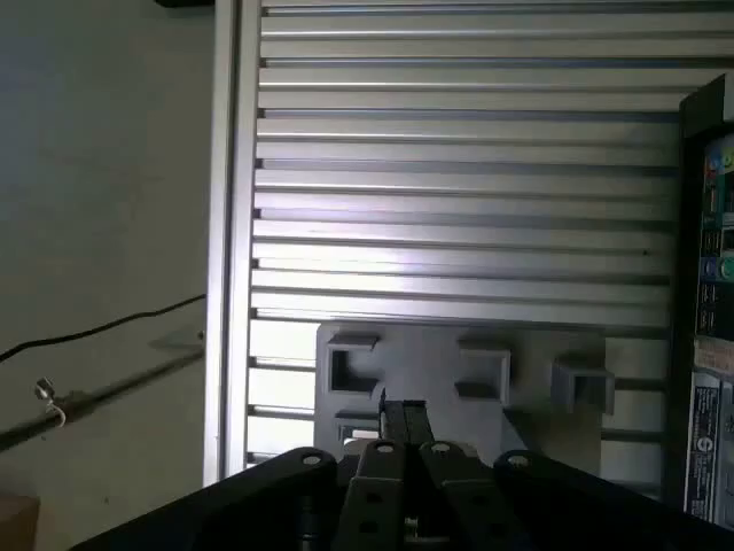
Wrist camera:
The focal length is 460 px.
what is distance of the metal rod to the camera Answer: That's 50.0 cm.
